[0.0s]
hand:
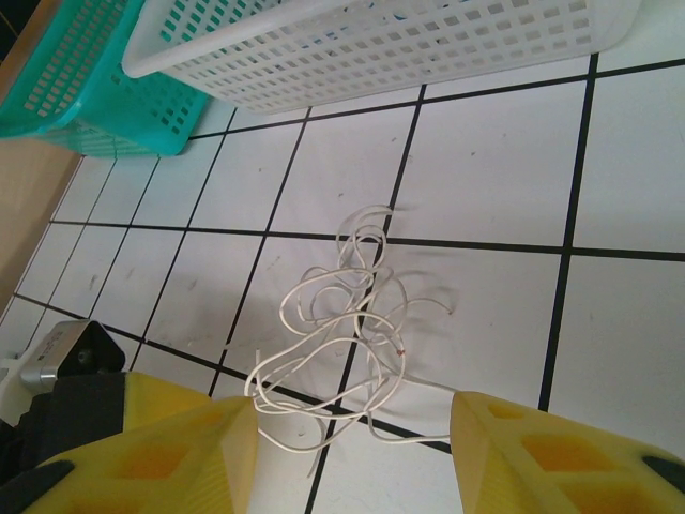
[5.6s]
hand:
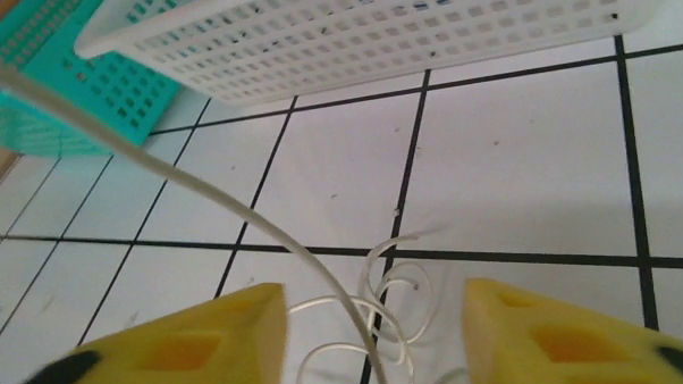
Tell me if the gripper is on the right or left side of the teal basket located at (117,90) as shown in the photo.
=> right
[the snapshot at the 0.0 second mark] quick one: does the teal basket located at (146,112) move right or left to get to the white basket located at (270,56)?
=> right
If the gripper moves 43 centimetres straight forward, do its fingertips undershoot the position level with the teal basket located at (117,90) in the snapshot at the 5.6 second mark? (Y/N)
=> N
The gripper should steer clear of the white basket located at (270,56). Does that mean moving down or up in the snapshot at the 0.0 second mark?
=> down
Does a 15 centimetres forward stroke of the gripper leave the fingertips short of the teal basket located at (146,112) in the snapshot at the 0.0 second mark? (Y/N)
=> Y
